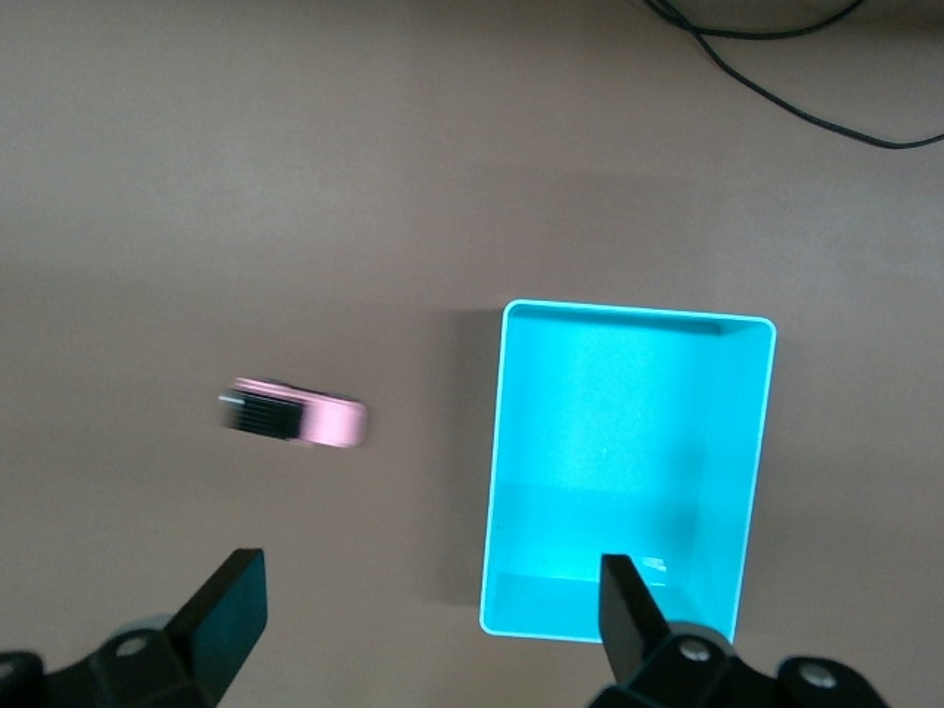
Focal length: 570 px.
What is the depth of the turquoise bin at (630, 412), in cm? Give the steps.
Physical span ~ 25.9 cm
Edge pixels: (493, 465), (754, 486)
Span in pixels = sqrt((754 - 493)**2 + (486 - 465)**2) = 262 px
Depth = focal length * physical span / span in pixels = 570 * 25.9 / 262 = 56.3 cm
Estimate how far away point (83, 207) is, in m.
0.60
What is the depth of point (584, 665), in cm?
64.9
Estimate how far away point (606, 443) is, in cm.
61.4
